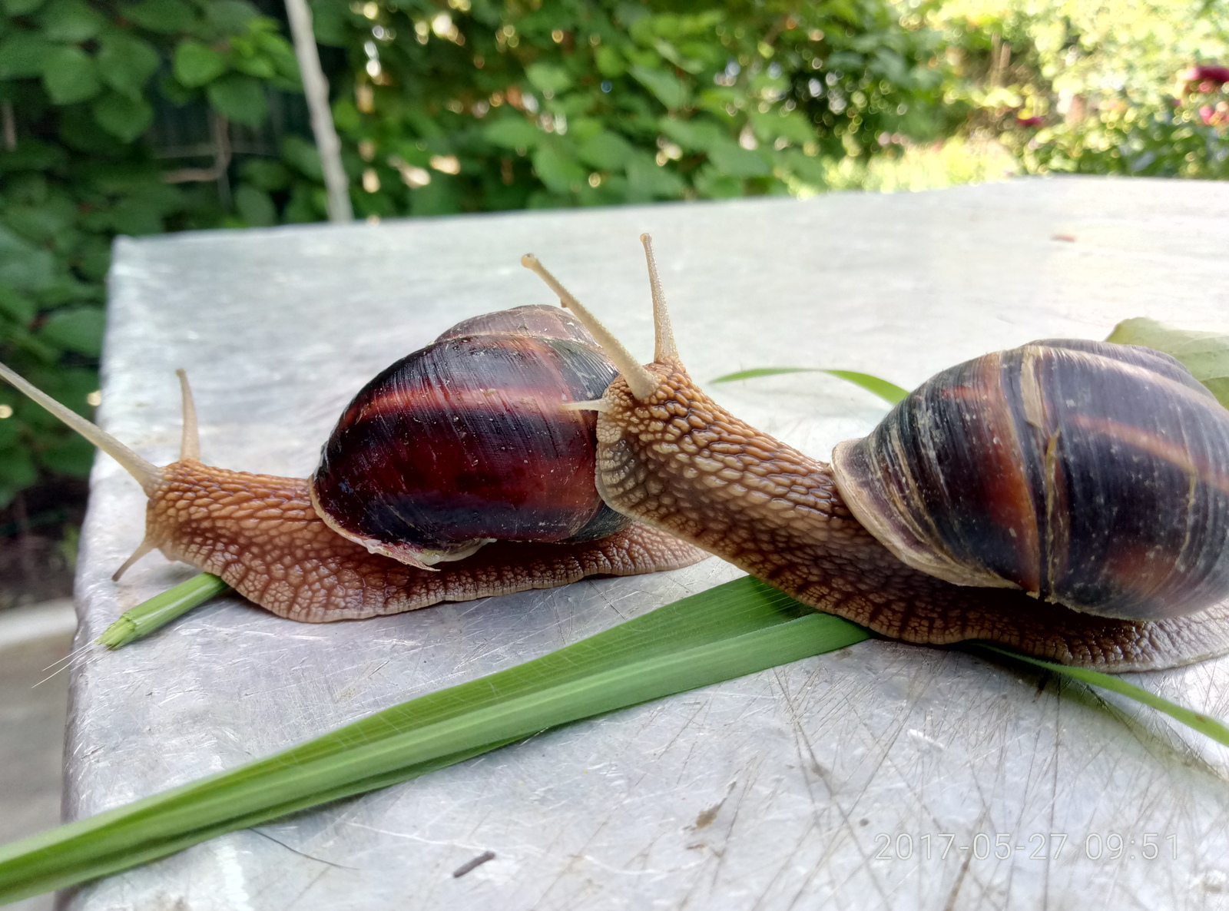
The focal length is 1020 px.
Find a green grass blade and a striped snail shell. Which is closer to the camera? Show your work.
Green grass blade: pixel (848, 376), depth ≈ 15.2 cm
Striped snail shell: pixel (473, 442), depth ≈ 10.7 cm
Compare the depths: 10.7 < 15.2
Closer: striped snail shell
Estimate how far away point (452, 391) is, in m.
0.107
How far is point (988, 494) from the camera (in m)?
0.095
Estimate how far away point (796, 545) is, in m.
0.109
